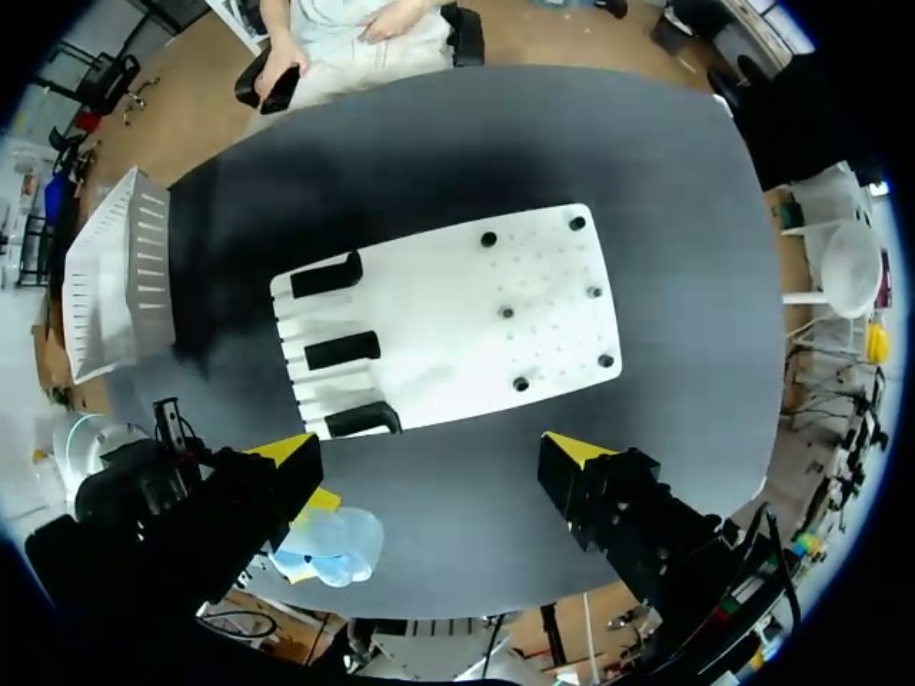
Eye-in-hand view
For the white board at (471, 315), the stationary target, which direction must the case at (330, 546) be moved horizontally in the image?
1. right 2. left
=> 1. right
Would carrying the case at (330, 546) to the white board at (471, 315) move it farther from the camera or closer to the camera?
1. closer 2. farther
=> 2. farther
With an aperture of 22cm, is the gripper too narrow for the white board at (471, 315)?
1. No 2. Yes
=> 1. No
With respect to the picture, does the case at (330, 546) head down or up to reach the white board at (471, 315)?
1. up 2. down
=> 1. up
